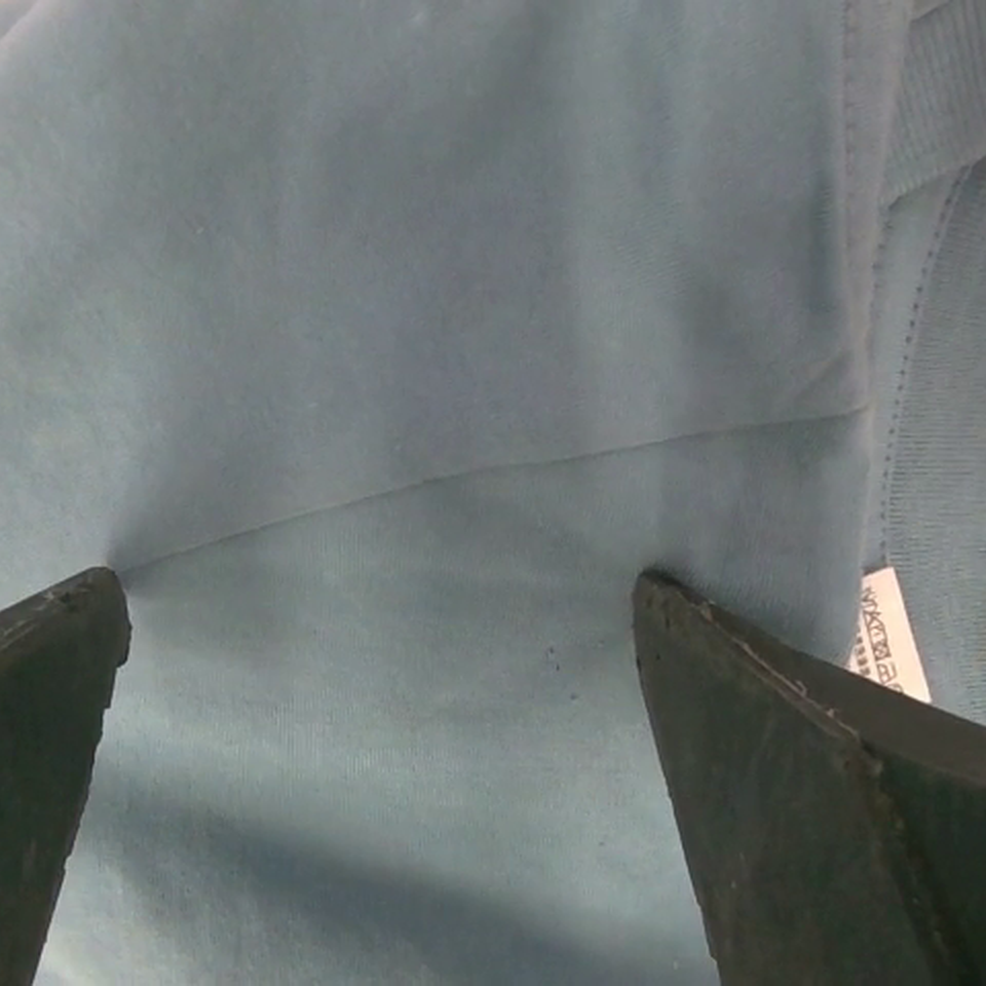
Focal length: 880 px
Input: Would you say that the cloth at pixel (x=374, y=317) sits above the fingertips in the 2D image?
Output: yes
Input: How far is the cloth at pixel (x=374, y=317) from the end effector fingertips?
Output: about 4.6 cm
